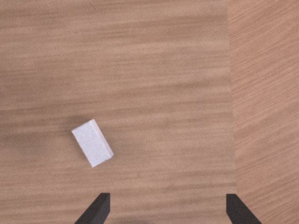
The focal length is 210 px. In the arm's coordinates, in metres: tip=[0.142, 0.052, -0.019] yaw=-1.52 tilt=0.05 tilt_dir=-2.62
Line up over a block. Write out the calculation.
Block: at (92, 143)
Going straight down, the gripper lands at: (166, 175)
Gap right in the picture ~ -0.062 m
Gap up in the picture ~ 0.033 m
Picture right, in the arm's axes = (cos(yaw), sin(yaw)) = (cos(-1.52), sin(-1.52)) = (0.051, -0.999)
Picture up, in the arm's axes = (-sin(yaw), cos(yaw)) = (0.999, 0.051)
Move = gap right * picture right + gap up * picture up = -0.062 * (0.051, -0.999) + 0.033 * (0.999, 0.051) = (0.030, 0.064) m
Target = tip + move = (0.142, 0.052) + (0.030, 0.064) = (0.172, 0.116) m
Distance to move = sqrt(0.030**2 + 0.064**2) = 0.071 m
Lined up already (within 0.02 m)? 0.071 >= 0.02, so no
